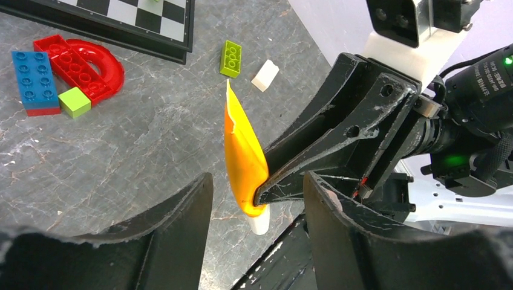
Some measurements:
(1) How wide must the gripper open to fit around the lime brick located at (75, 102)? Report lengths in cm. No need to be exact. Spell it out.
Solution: Three centimetres.
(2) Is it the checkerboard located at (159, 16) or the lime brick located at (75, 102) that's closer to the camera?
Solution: The lime brick.
